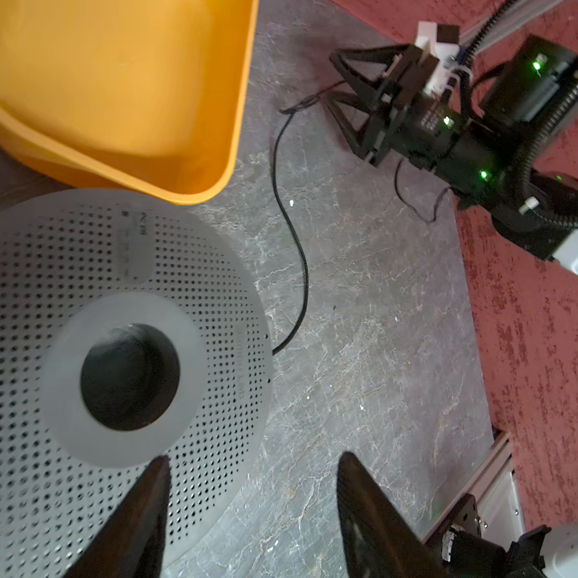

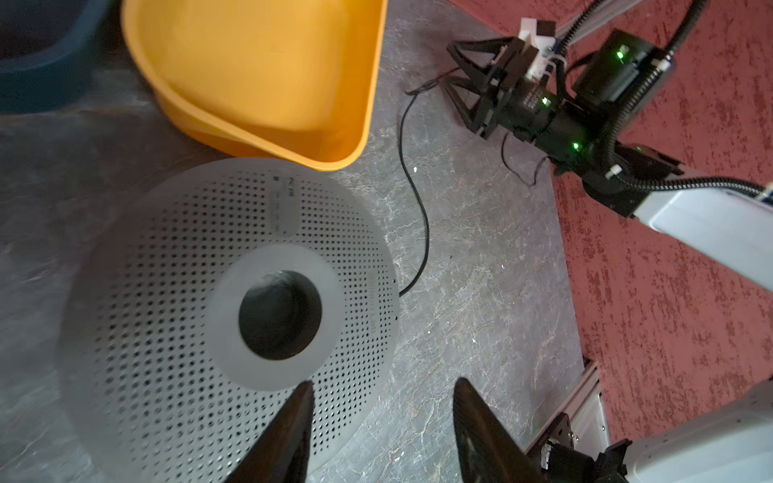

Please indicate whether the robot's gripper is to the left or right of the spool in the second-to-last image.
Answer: right
